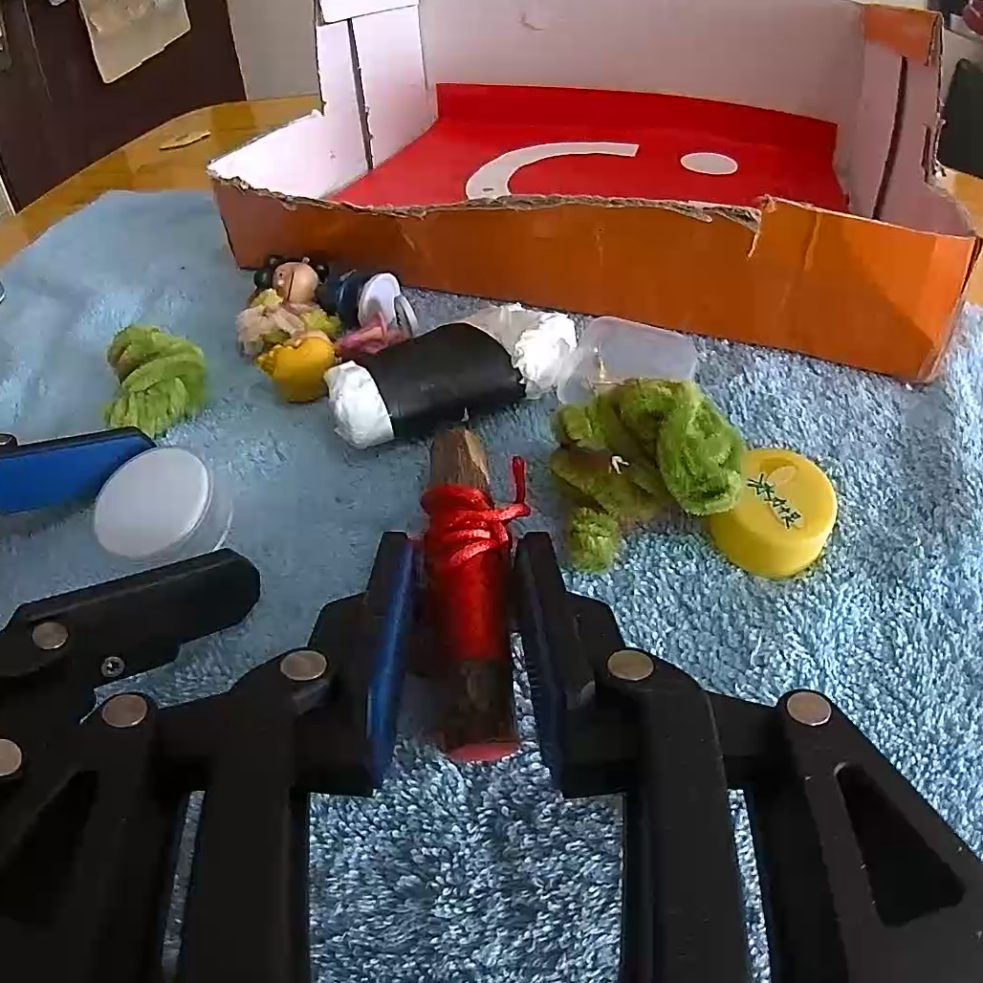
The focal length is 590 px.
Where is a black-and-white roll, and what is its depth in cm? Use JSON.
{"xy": [504, 355], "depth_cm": 15.2}
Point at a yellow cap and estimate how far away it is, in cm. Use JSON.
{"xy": [775, 532], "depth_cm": 11.1}
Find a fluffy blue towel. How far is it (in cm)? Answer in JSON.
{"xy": [934, 630], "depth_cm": 9.4}
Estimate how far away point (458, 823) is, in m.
0.087
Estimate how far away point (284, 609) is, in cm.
12.4
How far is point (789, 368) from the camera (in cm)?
16.2
